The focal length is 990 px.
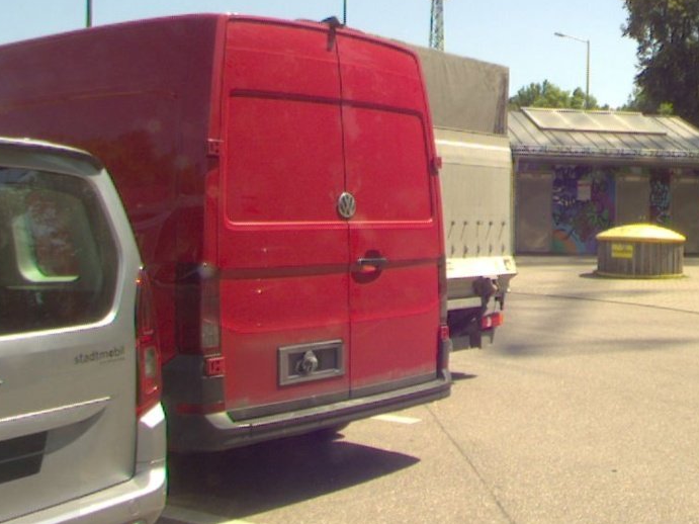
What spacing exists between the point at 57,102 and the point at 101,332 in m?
2.42

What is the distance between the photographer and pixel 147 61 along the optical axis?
214 inches

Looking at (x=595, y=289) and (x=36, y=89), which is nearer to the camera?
(x=36, y=89)

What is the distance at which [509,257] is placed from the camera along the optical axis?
9440 millimetres

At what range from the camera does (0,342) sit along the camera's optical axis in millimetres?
3625

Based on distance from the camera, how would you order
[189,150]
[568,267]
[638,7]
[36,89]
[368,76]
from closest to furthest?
1. [189,150]
2. [368,76]
3. [36,89]
4. [568,267]
5. [638,7]

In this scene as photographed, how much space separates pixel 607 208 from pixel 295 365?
2491 cm

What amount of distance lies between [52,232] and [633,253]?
17.7 meters

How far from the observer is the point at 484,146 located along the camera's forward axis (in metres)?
9.14

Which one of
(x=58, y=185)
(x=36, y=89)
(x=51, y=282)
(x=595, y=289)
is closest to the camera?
(x=58, y=185)

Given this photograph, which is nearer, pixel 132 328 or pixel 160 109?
pixel 132 328

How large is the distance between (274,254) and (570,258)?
2180cm

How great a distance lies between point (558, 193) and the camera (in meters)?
28.8

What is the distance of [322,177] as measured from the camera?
549 cm

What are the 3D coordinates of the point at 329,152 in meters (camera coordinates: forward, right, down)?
(5.51, -0.10, -0.58)

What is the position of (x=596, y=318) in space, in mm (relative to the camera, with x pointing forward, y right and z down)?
(14421, 3653, 814)

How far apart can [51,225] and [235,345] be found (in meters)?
1.43

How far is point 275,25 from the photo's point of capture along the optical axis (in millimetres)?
5336

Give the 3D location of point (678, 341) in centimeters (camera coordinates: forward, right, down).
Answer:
(1166, 398, 94)

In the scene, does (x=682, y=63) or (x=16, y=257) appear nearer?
(x=16, y=257)

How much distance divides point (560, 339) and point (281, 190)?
296 inches

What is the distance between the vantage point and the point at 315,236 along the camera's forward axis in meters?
5.41

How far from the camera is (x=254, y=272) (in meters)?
5.16
